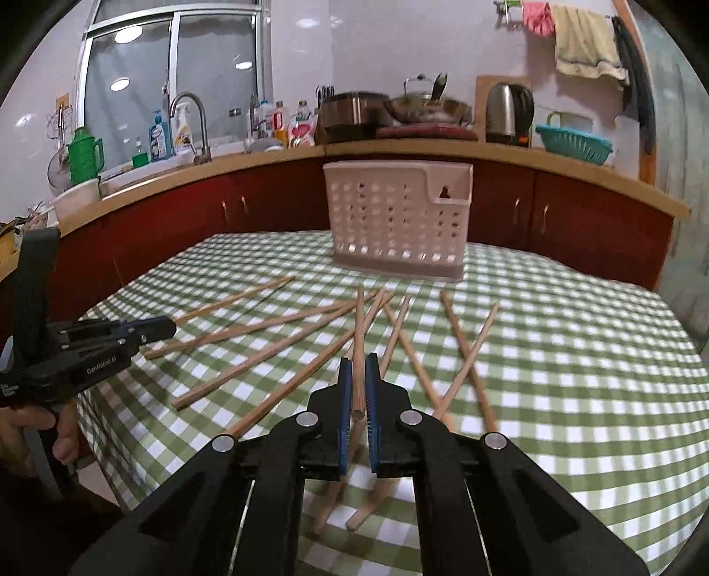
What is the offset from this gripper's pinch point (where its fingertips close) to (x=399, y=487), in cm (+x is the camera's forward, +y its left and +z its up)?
(0.1, -2.4, -7.4)

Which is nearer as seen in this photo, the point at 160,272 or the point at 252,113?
the point at 160,272

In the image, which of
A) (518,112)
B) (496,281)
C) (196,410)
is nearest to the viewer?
(196,410)

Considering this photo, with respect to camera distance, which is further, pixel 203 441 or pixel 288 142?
pixel 288 142

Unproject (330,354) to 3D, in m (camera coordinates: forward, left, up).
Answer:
(0.233, 0.022, -0.049)

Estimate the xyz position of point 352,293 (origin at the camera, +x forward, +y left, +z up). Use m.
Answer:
(0.324, 0.004, 0.007)

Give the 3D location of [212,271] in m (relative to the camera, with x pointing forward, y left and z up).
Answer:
(0.412, 0.243, 0.046)

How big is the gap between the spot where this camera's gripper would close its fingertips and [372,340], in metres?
0.120

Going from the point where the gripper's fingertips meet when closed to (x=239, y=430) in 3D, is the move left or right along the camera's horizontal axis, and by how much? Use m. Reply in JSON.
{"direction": "left", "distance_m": 0.083}

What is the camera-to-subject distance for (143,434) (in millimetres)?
149

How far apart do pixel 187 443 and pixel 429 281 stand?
315 millimetres

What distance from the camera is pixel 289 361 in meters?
0.229

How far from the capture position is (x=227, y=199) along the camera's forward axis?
703mm

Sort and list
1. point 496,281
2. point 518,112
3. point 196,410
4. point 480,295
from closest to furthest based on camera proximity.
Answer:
point 196,410 < point 480,295 < point 496,281 < point 518,112

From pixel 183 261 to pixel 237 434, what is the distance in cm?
44.9

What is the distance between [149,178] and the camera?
2.836ft

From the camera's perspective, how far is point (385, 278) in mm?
354

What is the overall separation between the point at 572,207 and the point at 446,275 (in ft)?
1.345

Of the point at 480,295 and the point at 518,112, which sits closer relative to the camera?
the point at 480,295

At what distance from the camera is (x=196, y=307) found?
12.39 inches

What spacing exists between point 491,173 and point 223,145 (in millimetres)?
1194

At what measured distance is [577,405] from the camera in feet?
0.498

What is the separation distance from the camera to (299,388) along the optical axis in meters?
0.202

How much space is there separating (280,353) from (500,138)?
0.821 meters

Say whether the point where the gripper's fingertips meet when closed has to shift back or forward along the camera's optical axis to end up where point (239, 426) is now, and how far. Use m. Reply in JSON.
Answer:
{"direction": "forward", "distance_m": 0.034}

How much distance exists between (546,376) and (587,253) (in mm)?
471

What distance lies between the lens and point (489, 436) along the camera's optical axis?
67mm
